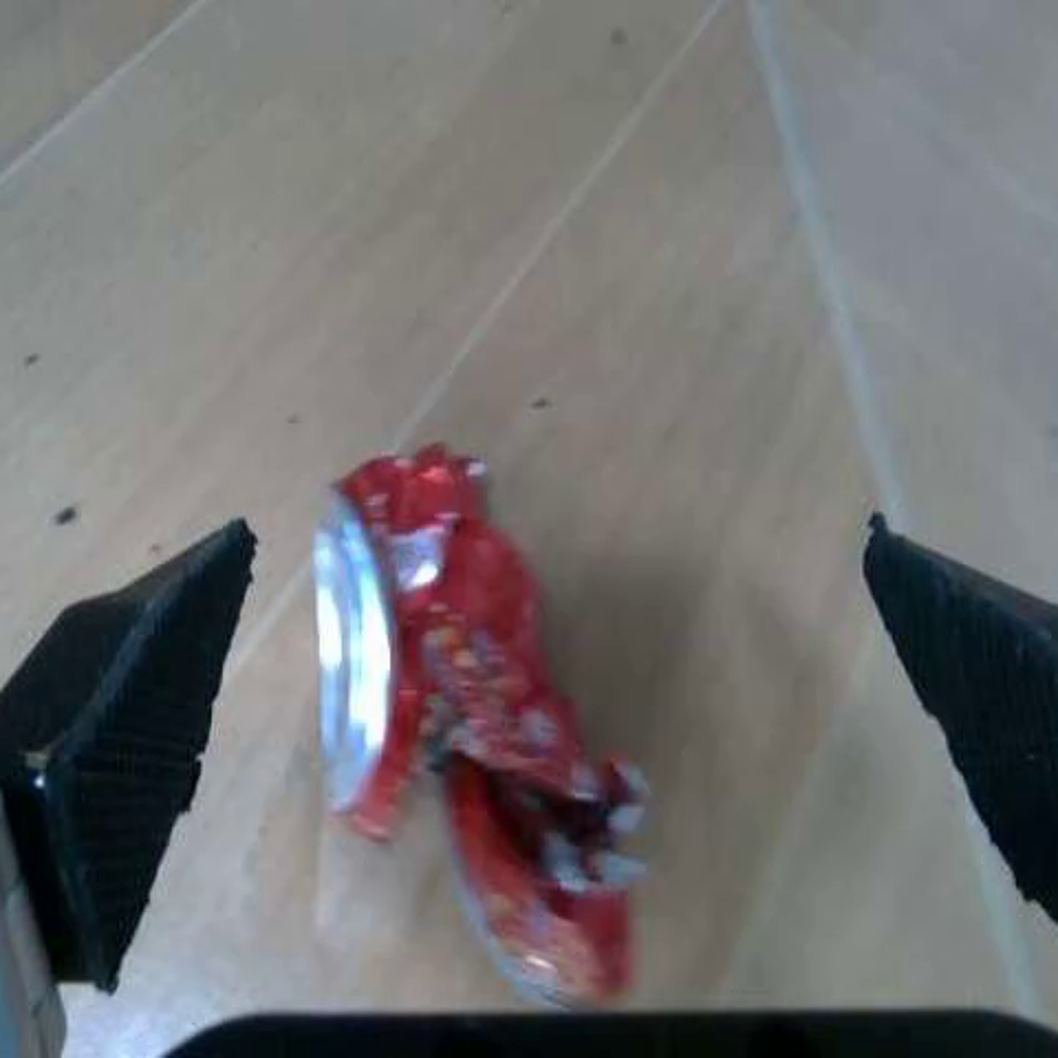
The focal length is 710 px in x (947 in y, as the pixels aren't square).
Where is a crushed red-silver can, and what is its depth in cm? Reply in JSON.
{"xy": [435, 682], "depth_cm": 15.5}
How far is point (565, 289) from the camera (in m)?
0.238
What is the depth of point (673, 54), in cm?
27.6
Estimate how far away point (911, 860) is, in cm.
19.5
